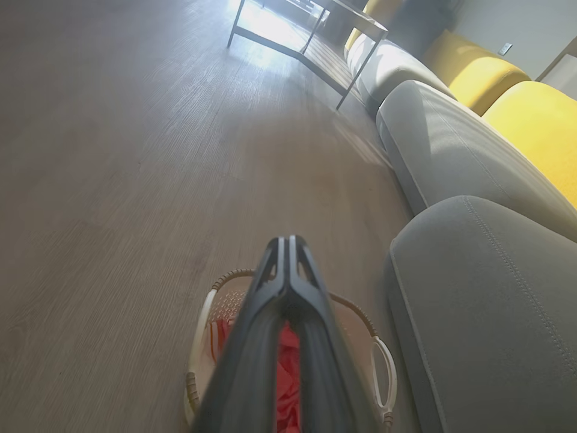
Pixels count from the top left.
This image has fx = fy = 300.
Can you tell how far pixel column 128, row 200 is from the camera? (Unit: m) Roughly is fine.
0.66 m from the camera.

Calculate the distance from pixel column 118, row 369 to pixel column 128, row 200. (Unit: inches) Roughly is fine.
I get 14 in.

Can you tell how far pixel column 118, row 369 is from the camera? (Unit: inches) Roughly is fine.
About 18 in from the camera.

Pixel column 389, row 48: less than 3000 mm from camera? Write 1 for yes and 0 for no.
1

